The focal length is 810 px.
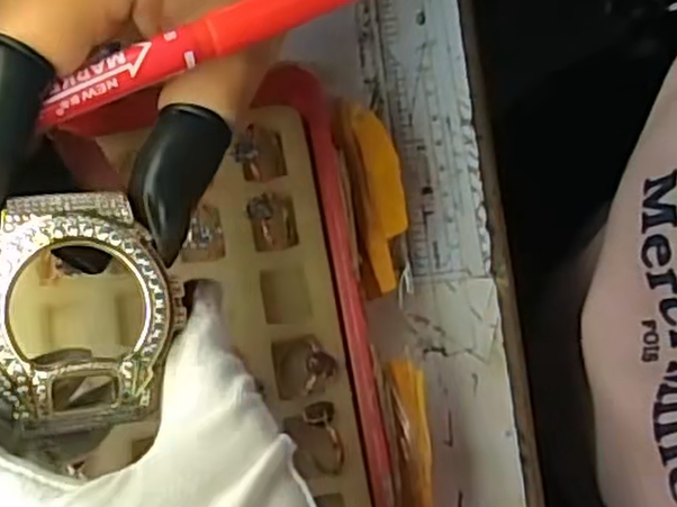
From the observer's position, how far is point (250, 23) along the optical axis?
0.644 ft

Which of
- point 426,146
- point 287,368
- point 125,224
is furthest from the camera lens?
point 426,146

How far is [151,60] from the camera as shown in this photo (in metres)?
0.19

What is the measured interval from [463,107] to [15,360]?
0.656 ft

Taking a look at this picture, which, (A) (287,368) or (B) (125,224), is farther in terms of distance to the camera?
(A) (287,368)

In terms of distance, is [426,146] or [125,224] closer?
[125,224]

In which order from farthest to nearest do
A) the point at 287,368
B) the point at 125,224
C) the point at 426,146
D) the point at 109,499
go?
the point at 426,146
the point at 287,368
the point at 125,224
the point at 109,499

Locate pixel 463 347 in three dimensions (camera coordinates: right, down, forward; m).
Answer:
(0.042, 0.033, 0.289)

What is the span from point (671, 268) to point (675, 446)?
0.06 meters

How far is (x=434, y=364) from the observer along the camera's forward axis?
0.29 meters

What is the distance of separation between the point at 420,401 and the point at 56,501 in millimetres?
127

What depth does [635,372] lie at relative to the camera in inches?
11.24

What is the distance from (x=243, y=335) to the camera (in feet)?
0.87

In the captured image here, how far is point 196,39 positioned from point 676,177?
0.526 feet

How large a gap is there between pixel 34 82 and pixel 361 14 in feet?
0.58

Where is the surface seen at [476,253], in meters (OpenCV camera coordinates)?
(0.047, 0.000, 0.298)

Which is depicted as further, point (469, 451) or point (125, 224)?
point (469, 451)

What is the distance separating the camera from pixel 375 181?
27.7cm

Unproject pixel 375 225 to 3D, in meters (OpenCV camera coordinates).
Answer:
(0.011, -0.009, 0.275)

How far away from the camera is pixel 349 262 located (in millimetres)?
258

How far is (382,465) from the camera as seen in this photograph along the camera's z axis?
9.49 inches

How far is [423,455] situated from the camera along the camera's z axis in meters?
0.24
